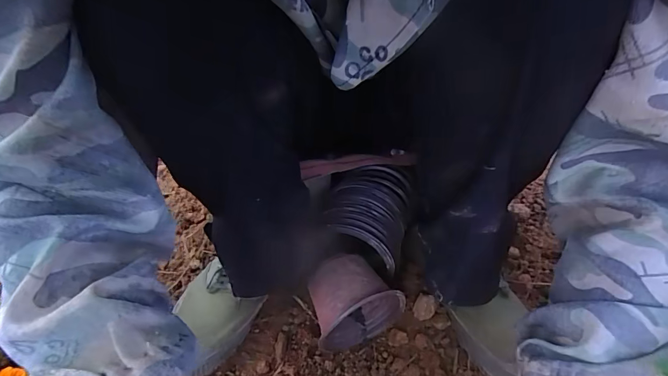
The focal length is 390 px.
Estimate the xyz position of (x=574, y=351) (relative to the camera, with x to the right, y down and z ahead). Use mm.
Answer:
(152, 103, 243)

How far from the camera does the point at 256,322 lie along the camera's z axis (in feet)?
1.55

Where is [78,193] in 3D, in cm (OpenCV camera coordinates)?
(-15.6, 0.3, 23.5)

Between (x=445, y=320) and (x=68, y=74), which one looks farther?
(x=445, y=320)

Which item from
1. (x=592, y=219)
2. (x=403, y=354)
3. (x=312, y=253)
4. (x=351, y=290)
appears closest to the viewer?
(x=592, y=219)

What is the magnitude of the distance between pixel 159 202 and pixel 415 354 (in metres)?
0.33

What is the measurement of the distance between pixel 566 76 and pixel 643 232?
0.372 ft

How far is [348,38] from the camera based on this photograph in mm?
211

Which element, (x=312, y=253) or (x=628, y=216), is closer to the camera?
(x=628, y=216)

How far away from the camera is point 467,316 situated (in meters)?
0.42

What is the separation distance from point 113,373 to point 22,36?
174mm

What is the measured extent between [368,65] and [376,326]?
13.21 inches

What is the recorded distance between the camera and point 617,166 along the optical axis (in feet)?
0.87

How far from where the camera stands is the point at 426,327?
45.6 centimetres

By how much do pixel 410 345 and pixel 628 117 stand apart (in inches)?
13.08

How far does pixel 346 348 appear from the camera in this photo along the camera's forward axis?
45.2 cm

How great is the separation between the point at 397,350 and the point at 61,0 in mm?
436

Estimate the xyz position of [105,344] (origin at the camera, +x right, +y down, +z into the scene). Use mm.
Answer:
(-125, 86, 211)

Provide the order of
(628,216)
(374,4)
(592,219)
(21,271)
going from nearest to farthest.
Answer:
(374,4), (21,271), (628,216), (592,219)

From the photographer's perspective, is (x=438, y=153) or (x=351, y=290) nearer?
(x=438, y=153)

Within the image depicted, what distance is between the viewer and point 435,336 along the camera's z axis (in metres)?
0.45

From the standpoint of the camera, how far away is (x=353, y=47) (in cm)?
21.5

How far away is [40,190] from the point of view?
0.24 m
